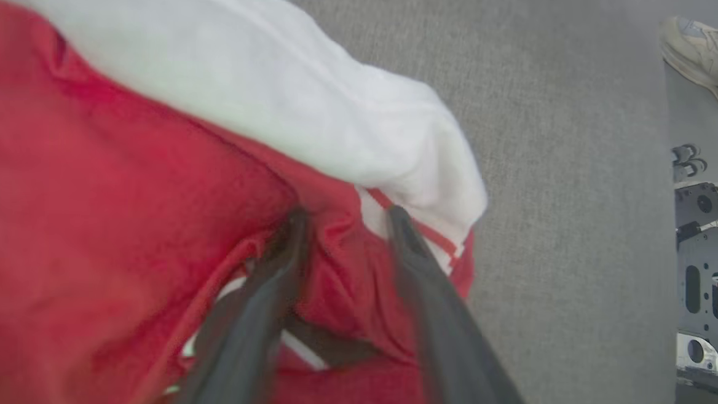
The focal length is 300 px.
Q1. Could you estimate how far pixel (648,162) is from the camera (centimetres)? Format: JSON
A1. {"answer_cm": 15.6}

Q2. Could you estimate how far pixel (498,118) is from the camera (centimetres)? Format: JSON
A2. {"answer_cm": 13.9}

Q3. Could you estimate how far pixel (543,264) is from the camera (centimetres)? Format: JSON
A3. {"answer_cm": 12.9}

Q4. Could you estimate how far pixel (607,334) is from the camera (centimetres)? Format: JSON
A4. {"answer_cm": 13.0}

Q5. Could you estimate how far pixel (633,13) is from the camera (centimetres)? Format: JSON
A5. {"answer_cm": 17.5}

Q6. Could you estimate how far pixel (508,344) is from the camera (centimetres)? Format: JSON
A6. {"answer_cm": 11.8}

